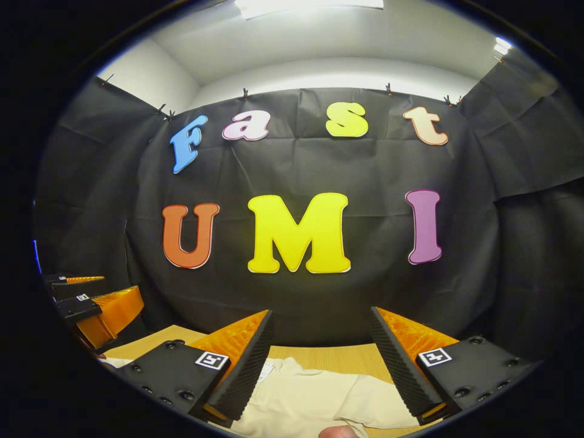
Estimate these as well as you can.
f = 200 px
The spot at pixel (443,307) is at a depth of 537 mm.
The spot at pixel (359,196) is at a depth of 685 mm.
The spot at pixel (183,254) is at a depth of 749 mm.
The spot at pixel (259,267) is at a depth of 685 mm.
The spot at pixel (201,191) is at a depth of 794 mm.
